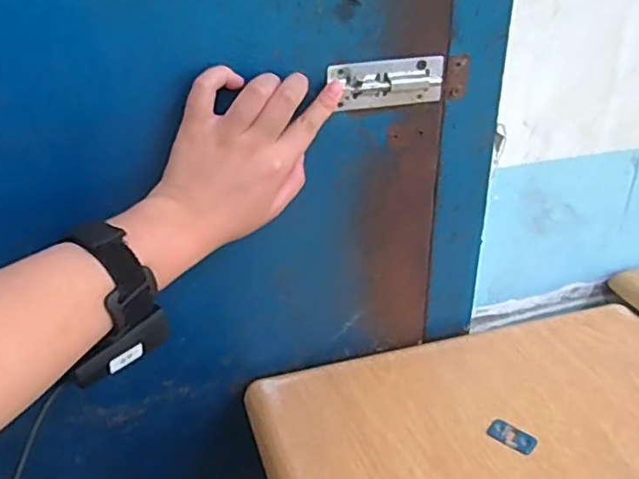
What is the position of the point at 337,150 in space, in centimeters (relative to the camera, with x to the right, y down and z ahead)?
(1.3, -6.8, 46.6)

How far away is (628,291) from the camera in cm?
62.3

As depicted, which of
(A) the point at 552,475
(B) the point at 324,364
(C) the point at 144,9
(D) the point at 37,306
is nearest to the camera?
(D) the point at 37,306

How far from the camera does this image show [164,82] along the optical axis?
393 millimetres

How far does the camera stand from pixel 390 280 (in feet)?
1.761

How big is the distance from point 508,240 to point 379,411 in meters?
0.209

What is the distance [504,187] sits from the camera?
1.807 ft

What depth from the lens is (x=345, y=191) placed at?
0.486 metres

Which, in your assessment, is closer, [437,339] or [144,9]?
[144,9]

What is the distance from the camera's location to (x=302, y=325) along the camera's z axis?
53.4cm

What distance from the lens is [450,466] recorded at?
1.491 feet

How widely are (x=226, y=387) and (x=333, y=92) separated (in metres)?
0.272

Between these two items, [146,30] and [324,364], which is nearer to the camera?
[146,30]

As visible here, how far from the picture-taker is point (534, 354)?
556 millimetres

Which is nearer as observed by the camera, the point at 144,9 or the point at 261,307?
the point at 144,9

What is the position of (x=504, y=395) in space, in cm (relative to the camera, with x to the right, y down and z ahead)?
(15.2, 12.9, 51.3)

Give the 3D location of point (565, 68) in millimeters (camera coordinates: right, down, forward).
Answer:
(204, -142, 513)

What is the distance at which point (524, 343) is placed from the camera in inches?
22.50

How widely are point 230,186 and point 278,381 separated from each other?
207 millimetres

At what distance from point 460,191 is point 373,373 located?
173 millimetres

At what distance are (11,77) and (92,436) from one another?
0.973 ft

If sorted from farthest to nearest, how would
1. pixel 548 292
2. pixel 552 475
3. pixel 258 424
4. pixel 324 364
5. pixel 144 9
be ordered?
1. pixel 548 292
2. pixel 324 364
3. pixel 258 424
4. pixel 552 475
5. pixel 144 9

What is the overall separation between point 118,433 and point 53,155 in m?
0.250
